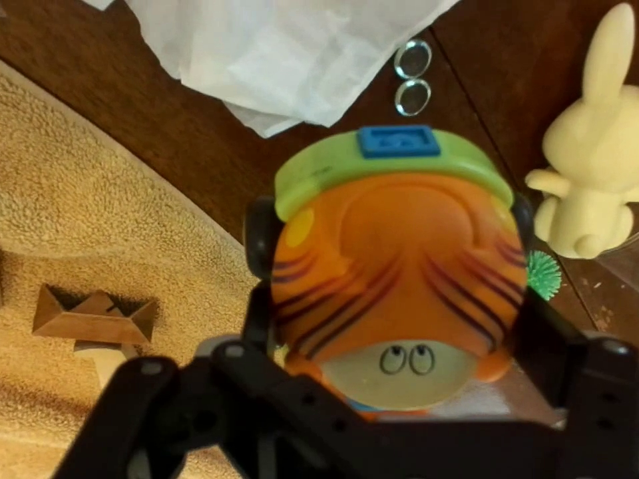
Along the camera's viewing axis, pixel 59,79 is 20 cm out.
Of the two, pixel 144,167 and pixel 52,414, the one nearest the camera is pixel 144,167.
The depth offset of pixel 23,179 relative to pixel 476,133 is -6 cm.
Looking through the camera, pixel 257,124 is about 22 cm away.
